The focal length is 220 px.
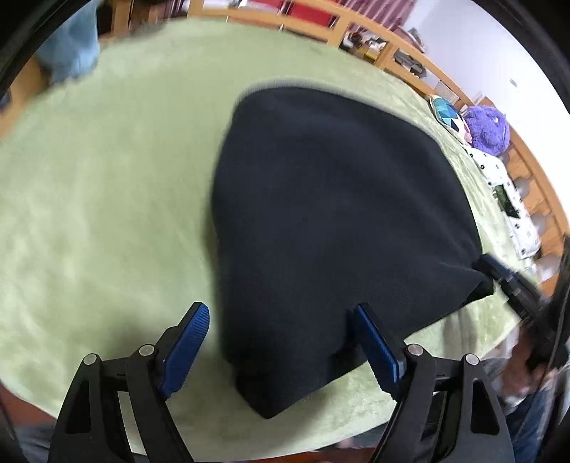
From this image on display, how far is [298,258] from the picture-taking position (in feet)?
0.42

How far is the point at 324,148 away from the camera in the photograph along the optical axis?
16.4 centimetres

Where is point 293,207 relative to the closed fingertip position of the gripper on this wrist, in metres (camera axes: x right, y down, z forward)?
(0.008, -0.060, 0.010)

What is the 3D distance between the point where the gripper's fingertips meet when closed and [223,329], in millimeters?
42

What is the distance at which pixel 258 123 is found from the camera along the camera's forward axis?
16.5 cm

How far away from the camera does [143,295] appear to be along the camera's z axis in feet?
0.42

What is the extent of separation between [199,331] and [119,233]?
0.11 meters

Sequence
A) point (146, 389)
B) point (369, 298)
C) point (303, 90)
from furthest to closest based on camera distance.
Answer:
1. point (303, 90)
2. point (369, 298)
3. point (146, 389)

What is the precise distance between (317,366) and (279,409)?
3.8cm

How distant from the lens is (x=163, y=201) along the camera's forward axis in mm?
163

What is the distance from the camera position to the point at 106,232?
5.30 inches

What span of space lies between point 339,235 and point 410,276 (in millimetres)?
66

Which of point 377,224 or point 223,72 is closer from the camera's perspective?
point 377,224

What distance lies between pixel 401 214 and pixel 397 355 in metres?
0.13

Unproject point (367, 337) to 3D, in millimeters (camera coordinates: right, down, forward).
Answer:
(41, 43, 92)

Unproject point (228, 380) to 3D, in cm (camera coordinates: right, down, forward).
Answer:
(-3.5, 8.8, 12.3)

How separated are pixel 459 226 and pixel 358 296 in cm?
18.1

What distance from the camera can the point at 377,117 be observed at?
0.649 ft

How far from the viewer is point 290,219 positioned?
13.7cm

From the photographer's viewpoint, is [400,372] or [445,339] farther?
[445,339]

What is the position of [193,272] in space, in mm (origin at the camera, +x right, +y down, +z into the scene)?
(-63, 18, 149)

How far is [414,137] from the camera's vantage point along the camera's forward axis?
0.20 meters

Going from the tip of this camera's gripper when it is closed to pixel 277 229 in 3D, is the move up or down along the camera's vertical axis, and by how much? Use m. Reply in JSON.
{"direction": "up", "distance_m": 0.045}

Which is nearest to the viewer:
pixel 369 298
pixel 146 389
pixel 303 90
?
pixel 146 389

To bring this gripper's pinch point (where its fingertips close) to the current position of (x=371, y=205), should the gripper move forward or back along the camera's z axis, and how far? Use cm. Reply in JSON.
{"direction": "forward", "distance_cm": 2.7}

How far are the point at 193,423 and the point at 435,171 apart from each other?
0.33m

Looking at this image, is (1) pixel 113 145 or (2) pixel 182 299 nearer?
(2) pixel 182 299
